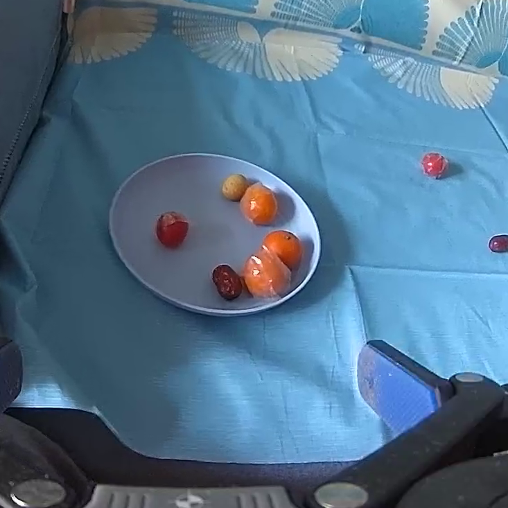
**Pulling the blue cloth seen at [416, 296] to centre it in the picture: is the trailing edge its left or right side?
[a] right
[b] left**
a

**Which way, left or right, is the correct direction to pan the camera to centre the red fruit seen at [434, 164]?
[a] right
[b] left**
a

**If one arm comes in from the left edge of the photo and another from the right, which arm is nearer to the dark date, left or right?
[a] right
[b] left**
a

**If the blue cloth seen at [416, 296] were pushed to the right in the image, would it end up nearer the photo's centre?
[a] no
[b] yes**
a

**If this image loads line by line from the top down, which of the dark date or the red fruit seen at [434, 164] appears on screen first?
[a] the dark date
[b] the red fruit**
b

**If you counted objects on each side of the photo's vertical midline, which side's count, left or right, would include the dark date?
[a] left
[b] right**
b

